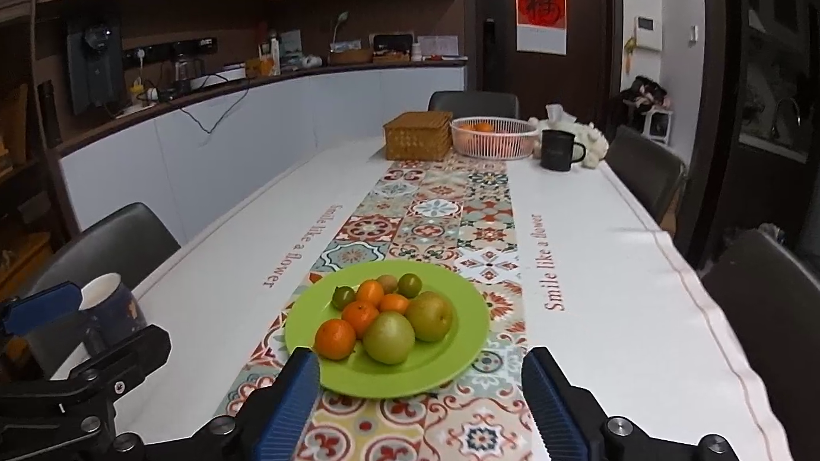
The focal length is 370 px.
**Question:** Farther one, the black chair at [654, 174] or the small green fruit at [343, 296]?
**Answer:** The black chair

